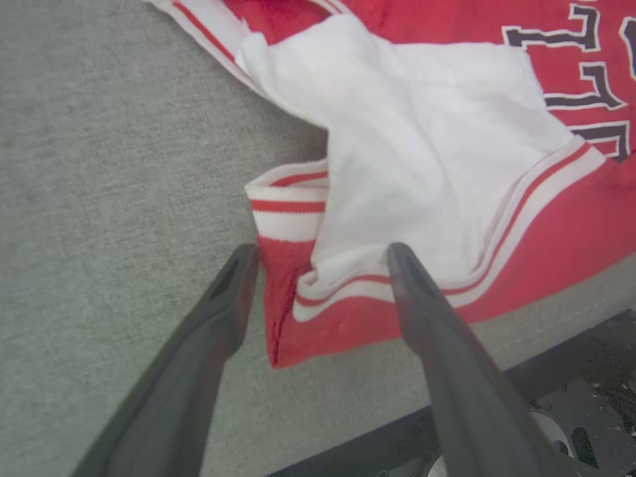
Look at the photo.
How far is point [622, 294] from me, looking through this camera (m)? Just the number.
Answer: 0.183
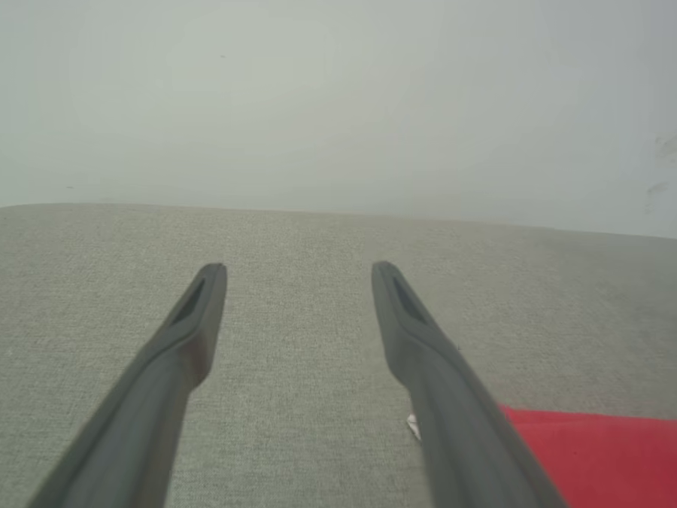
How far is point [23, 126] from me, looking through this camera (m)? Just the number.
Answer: 0.546
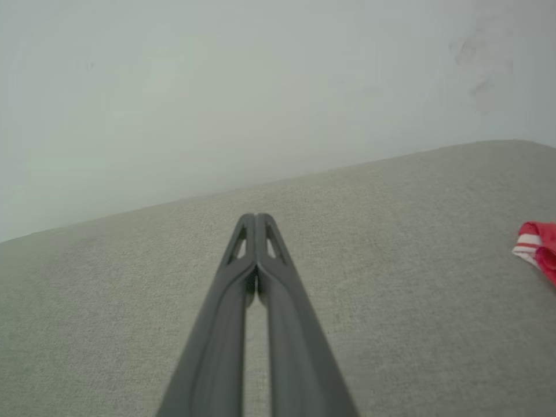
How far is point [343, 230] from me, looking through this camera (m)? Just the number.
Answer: 0.310
